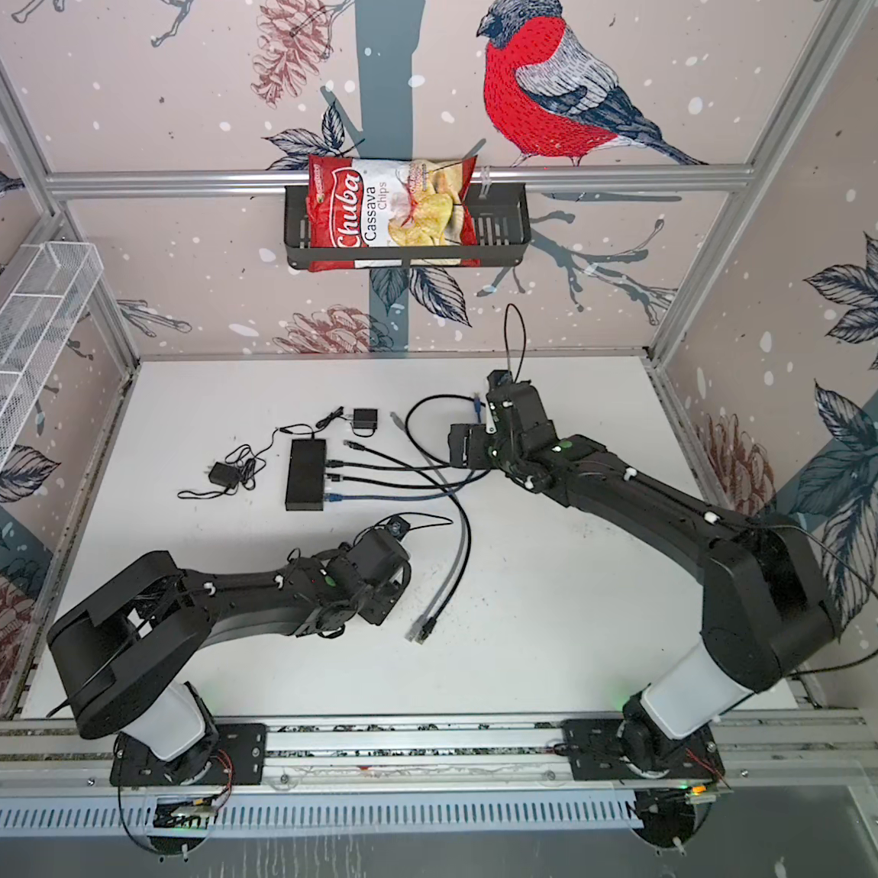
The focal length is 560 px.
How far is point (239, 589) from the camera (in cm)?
52.8
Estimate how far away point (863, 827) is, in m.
0.70
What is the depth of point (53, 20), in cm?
79.6
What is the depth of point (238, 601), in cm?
51.7
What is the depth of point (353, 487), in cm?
103.2
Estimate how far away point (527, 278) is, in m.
1.16
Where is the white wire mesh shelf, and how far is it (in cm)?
(5, 362), 80.8 cm
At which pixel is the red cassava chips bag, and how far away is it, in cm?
(350, 201), 90.7 cm
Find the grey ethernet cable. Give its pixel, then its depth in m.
(412, 625), 0.857 m
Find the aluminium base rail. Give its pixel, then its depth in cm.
(773, 759), 74.3 cm
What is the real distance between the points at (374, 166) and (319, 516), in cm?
59.6
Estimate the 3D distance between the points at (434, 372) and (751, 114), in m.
0.72
